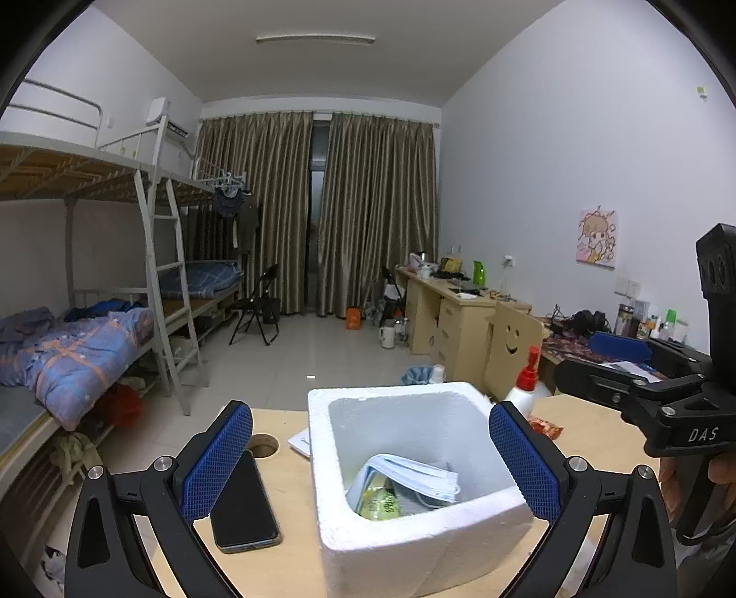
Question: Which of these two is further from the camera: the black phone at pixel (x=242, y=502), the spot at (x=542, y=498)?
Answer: the black phone at pixel (x=242, y=502)

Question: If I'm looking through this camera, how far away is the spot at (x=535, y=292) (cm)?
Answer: about 166.8 centimetres

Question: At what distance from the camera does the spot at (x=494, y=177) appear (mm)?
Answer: about 2099 millimetres

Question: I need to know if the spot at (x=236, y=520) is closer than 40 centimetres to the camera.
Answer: yes

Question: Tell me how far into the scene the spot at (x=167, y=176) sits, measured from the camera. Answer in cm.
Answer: about 128.3 centimetres

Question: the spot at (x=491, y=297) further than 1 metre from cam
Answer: yes

